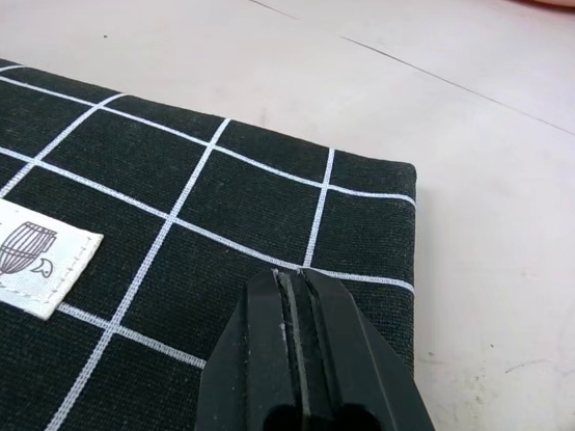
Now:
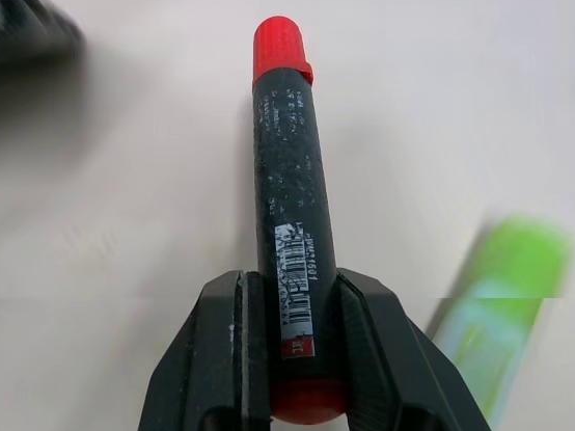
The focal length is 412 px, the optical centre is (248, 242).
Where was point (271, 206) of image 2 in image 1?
moved
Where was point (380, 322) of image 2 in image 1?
on the gripper
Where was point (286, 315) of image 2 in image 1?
moved
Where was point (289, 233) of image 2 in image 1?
moved
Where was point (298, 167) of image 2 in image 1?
moved
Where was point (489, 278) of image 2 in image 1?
out of view
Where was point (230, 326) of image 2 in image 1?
on the gripper
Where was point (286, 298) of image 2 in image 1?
moved
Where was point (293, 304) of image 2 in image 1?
moved
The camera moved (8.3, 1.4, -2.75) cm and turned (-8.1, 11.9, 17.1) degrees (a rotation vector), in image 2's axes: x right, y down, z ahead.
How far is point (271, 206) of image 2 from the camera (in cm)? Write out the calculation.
Match in image 1: it moved, so can't triangulate
Estimated depth ≈ 9.3 cm
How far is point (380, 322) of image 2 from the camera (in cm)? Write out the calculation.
Match in image 1: it moves with the camera, so can't triangulate
Estimated depth ≈ 6.8 cm
